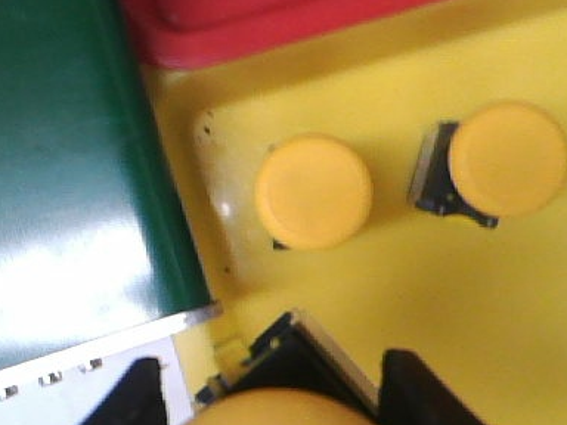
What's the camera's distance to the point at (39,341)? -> About 231 millimetres
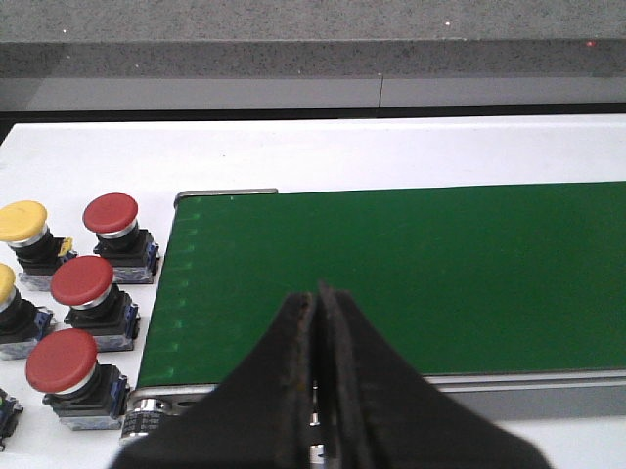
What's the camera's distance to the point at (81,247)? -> About 422 millimetres
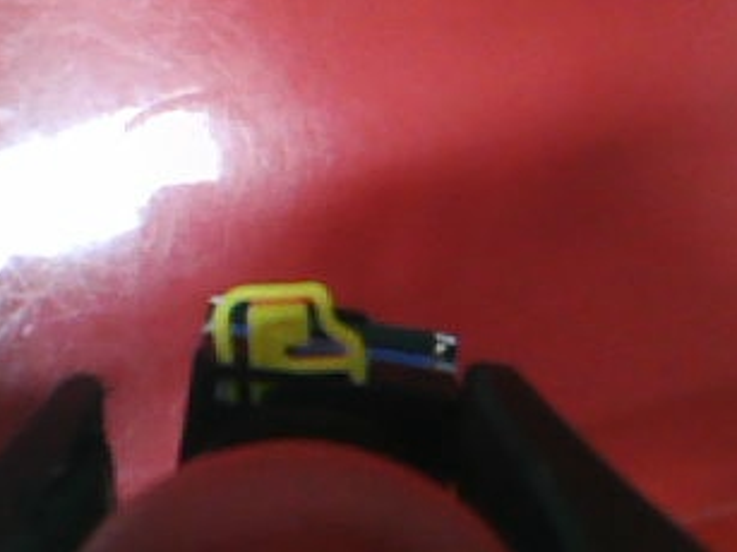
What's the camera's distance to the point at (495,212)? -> About 190 millimetres
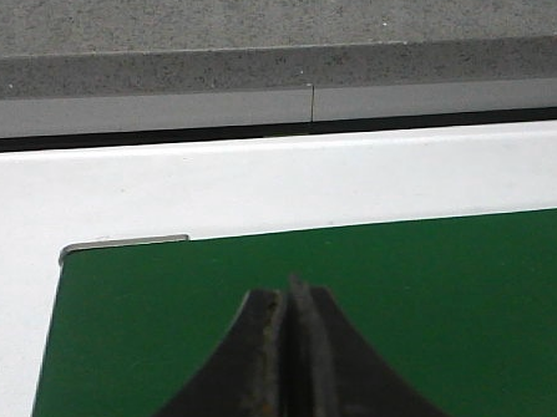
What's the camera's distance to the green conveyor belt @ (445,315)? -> About 345 millimetres
